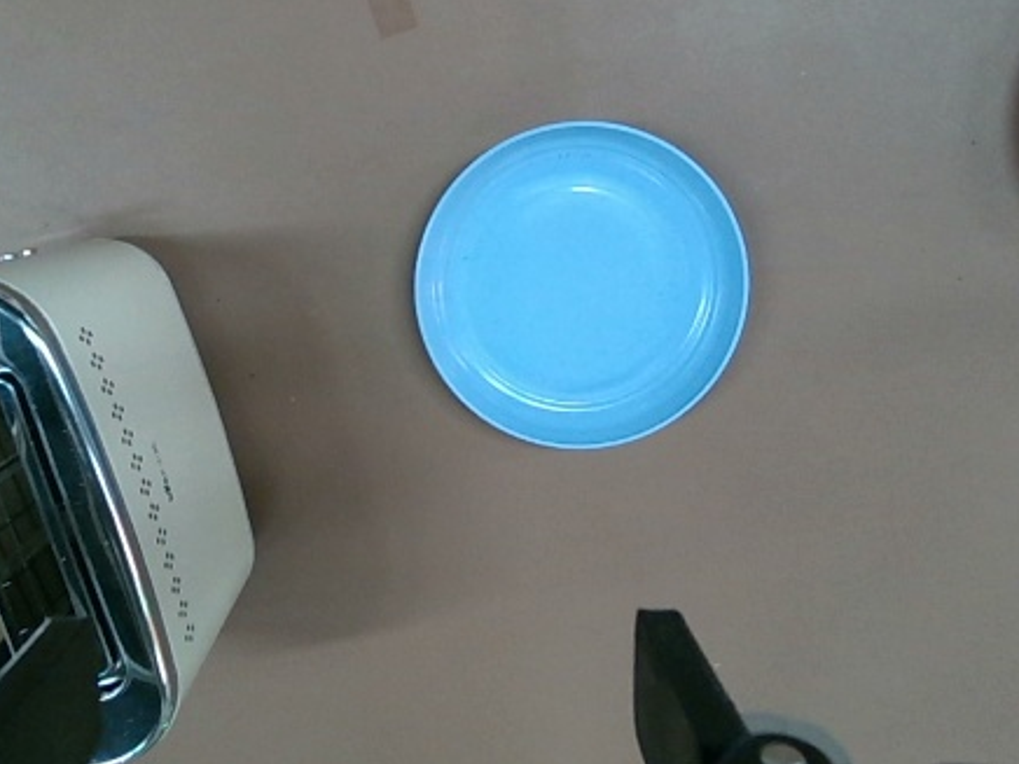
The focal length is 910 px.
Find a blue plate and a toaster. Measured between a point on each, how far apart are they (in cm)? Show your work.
Blue plate: pixel (580, 286), depth ≈ 55.9 cm
Toaster: pixel (36, 379), depth ≈ 39.9 cm
Gap across the image ≈ 27.0 cm
Depth gap = 55.9 − 39.9 = 16.0 cm
Straight-line distance = √(gap across the image² + depth gap²) = √(27.0² + 16.0²) = 31.4 cm
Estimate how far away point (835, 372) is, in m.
0.569
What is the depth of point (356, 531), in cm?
59.9
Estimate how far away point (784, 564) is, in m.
0.591
